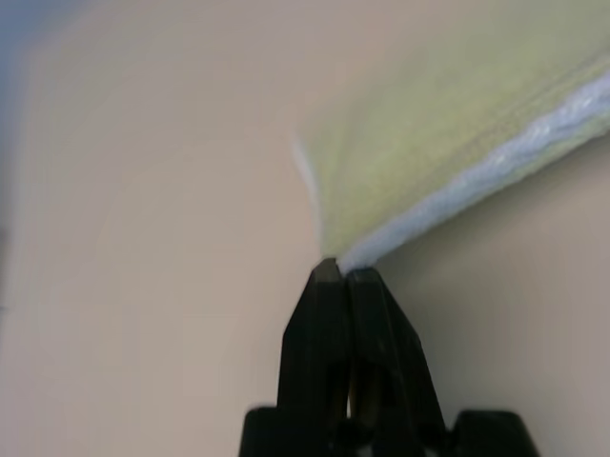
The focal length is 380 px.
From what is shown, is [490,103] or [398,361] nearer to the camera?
[398,361]

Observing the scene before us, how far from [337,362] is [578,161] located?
0.109 meters

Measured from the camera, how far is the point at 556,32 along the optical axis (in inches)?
4.71

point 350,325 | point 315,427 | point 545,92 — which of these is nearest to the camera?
point 315,427

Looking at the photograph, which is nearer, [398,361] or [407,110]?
[398,361]

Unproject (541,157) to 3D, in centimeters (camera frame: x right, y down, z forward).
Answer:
(7.3, -2.3, 11.4)

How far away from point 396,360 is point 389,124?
0.315ft

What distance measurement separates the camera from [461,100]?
129 mm

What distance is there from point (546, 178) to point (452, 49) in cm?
5.7

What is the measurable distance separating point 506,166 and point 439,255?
38mm

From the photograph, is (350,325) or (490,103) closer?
(350,325)

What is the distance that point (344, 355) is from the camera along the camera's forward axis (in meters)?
0.075

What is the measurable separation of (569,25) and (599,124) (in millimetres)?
36

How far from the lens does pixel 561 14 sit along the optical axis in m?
0.120

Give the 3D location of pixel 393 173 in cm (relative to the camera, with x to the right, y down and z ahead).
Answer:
(3.2, -2.1, 13.6)

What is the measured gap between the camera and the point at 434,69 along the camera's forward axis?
0.454 ft

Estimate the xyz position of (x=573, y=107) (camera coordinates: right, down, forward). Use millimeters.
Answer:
(78, -36, 108)

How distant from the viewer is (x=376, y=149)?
142 mm

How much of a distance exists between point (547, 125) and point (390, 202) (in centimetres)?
5.2

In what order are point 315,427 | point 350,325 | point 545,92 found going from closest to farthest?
point 315,427 < point 350,325 < point 545,92

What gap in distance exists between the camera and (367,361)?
0.242 ft

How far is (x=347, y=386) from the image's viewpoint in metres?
0.079

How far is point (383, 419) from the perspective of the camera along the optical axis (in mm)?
61
